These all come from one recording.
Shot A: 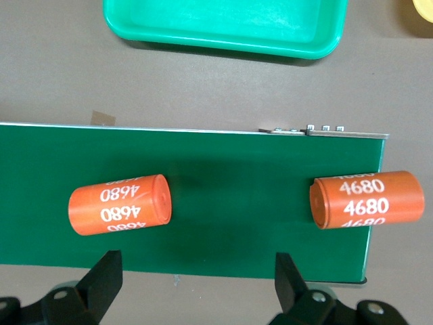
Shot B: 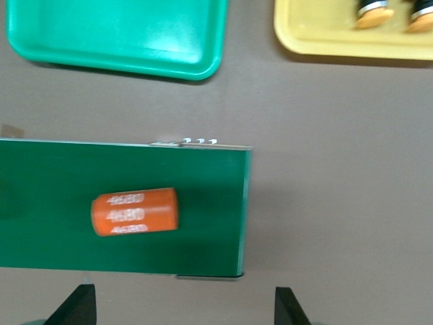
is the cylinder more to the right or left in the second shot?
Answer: left
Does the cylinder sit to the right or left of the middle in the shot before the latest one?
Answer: right
